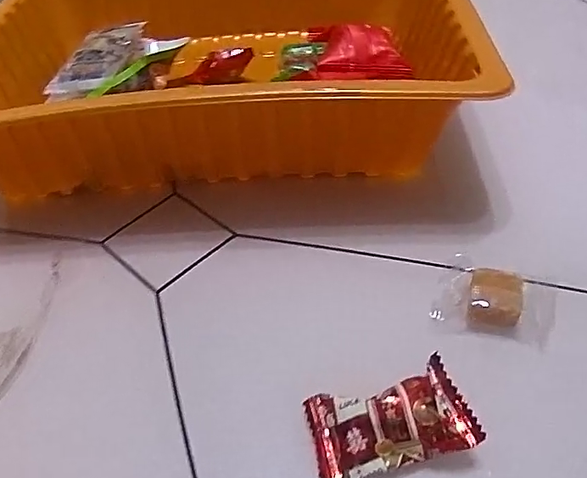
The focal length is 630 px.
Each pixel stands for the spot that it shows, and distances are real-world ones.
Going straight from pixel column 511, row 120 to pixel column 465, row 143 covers 1.6 inches.
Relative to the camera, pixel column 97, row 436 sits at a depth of 8.4 inches.
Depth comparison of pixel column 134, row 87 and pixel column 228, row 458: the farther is pixel column 134, row 87.
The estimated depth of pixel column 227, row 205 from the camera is 11.7 inches.
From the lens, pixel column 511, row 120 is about 13.5 inches away.
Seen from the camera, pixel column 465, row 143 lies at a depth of 12.8 inches.
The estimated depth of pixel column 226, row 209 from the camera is 11.6 inches.
